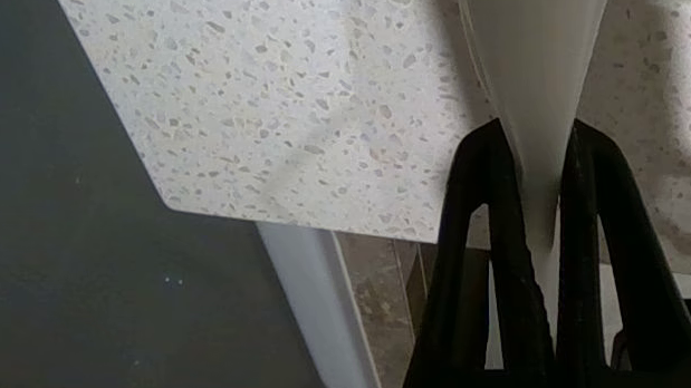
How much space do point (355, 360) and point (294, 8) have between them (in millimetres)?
664

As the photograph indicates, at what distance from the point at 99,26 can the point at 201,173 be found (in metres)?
0.07

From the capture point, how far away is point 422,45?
213 mm

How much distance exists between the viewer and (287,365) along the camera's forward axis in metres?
1.03

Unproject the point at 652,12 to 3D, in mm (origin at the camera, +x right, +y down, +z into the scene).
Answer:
(80, -48, 179)

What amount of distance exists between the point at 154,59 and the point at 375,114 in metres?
0.08

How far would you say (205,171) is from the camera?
292mm

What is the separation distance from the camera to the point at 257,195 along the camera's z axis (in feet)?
0.97

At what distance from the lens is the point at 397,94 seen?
9.06 inches

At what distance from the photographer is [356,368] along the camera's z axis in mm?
847

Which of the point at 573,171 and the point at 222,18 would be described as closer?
the point at 573,171

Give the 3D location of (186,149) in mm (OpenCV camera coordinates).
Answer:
(-57, -17, 286)

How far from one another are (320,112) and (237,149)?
0.144 ft

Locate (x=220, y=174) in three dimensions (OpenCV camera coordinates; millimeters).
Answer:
(-46, -8, 291)

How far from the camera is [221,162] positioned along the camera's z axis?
0.28 metres

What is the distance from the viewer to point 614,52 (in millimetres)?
192

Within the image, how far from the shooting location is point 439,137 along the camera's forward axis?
23.8 centimetres

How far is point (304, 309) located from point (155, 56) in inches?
21.99

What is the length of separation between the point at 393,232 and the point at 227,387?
90.9cm
